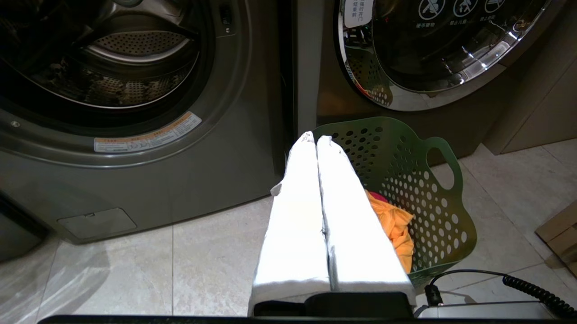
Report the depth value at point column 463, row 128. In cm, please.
Its depth is about 91.2 centimetres.

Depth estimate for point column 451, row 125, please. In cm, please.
87.9 centimetres or so.

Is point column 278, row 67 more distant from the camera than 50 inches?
nope

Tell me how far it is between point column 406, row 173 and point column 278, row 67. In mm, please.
Best guess: 419 millimetres.

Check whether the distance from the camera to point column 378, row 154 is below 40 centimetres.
nope

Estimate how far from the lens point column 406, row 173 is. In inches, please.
Roughly 29.8 inches.

